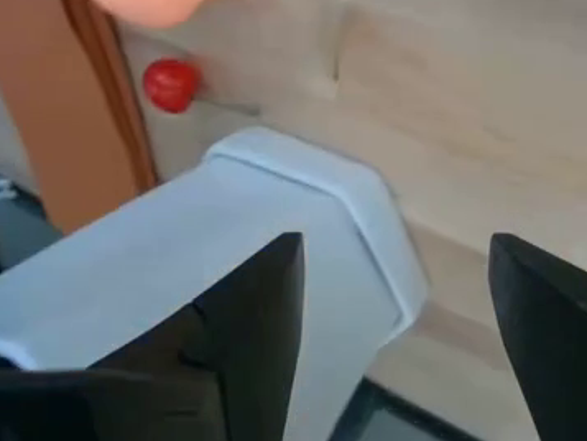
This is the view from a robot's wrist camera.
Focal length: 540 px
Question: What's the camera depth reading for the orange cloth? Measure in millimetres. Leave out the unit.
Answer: 272

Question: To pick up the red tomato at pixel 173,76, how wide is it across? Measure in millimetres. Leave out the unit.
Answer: 24

